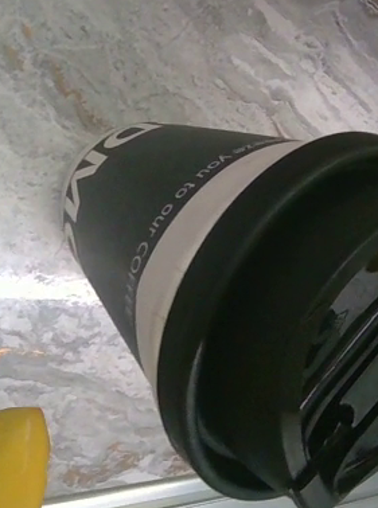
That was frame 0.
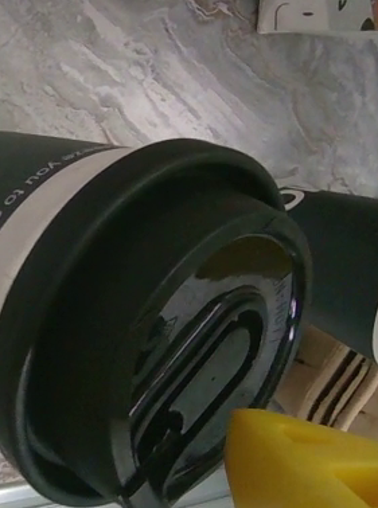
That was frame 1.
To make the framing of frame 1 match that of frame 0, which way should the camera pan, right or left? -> left
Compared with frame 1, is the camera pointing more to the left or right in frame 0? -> left
